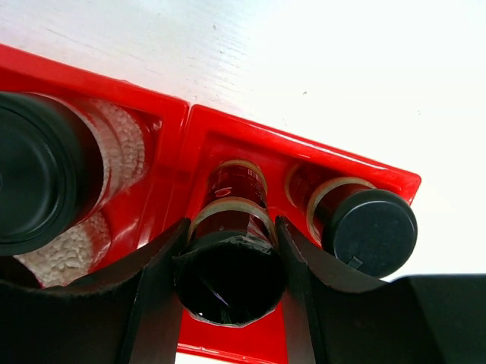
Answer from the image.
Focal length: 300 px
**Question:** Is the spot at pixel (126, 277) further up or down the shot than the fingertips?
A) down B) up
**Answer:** A

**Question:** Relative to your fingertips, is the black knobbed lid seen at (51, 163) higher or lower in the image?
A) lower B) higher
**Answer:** B

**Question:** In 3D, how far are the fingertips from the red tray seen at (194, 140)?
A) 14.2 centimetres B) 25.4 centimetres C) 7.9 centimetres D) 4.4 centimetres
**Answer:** D

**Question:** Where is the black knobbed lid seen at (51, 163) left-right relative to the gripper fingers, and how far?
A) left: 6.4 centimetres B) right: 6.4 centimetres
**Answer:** A

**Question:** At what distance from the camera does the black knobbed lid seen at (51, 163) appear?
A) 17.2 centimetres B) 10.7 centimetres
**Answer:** B

